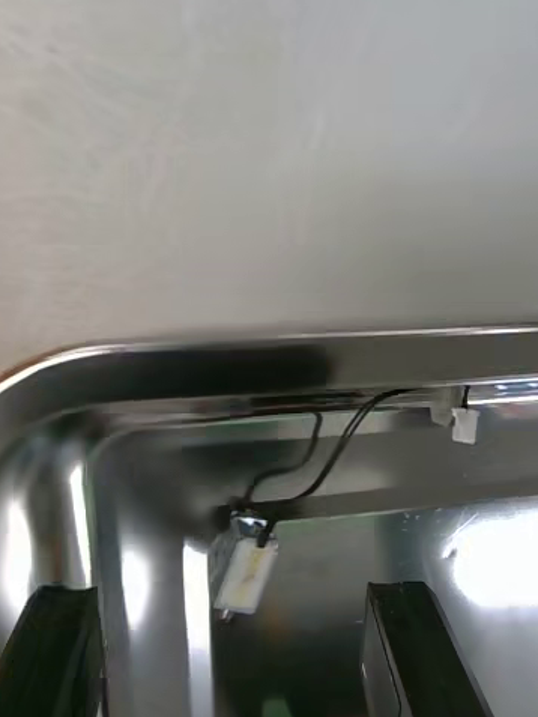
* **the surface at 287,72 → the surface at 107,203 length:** 50 mm.
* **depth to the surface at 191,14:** 121 mm.
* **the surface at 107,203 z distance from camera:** 130 mm.
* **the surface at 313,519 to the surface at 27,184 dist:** 109 mm.
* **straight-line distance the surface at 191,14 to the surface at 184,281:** 58 mm.
